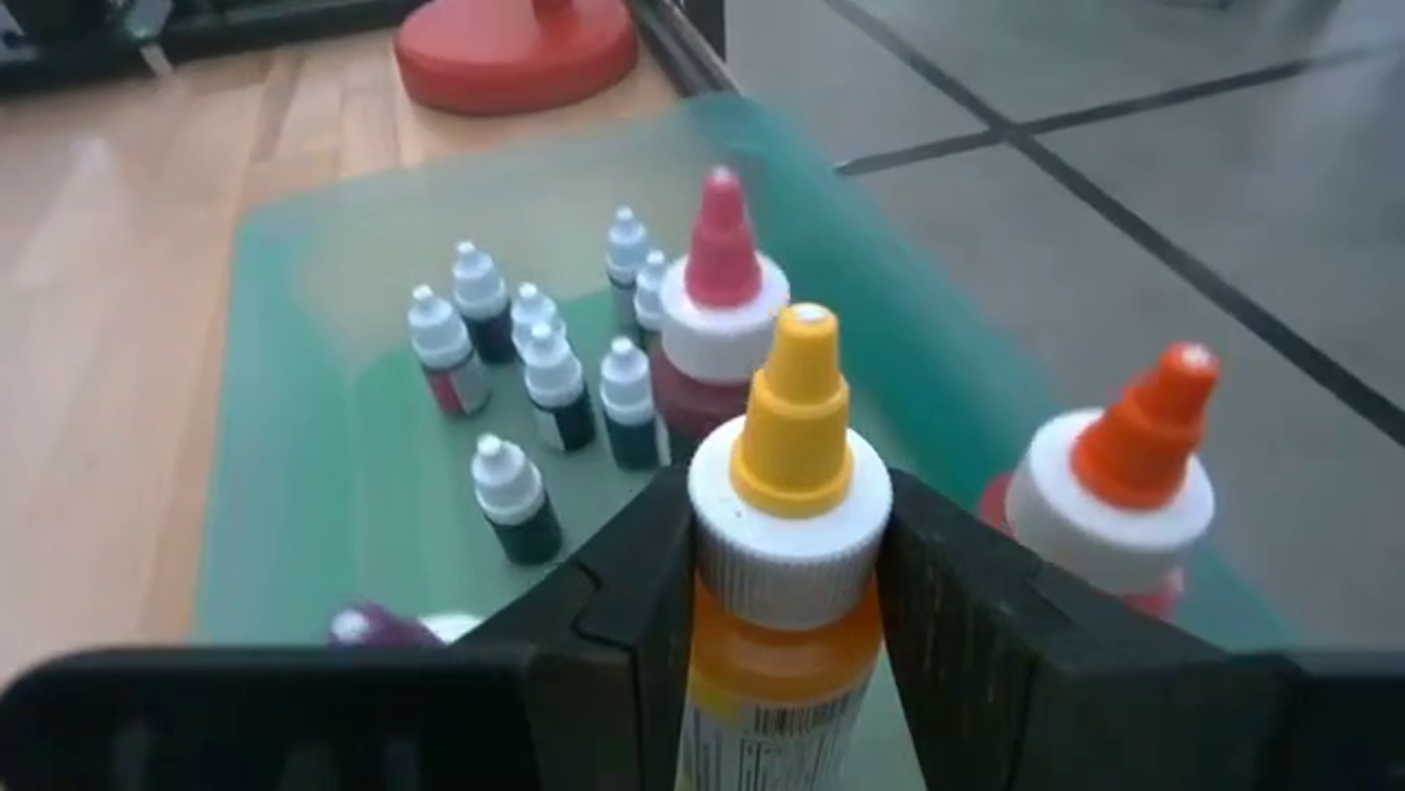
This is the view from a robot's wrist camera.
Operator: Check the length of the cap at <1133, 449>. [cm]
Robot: Approximately 2.4 cm.
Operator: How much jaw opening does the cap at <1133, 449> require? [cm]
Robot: Roughly 1.3 cm.
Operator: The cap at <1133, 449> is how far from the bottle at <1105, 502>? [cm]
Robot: 0.9 cm or so.
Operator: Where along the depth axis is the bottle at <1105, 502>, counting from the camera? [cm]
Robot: It's 10.7 cm away.
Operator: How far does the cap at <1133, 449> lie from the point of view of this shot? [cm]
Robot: The depth is 10.3 cm.
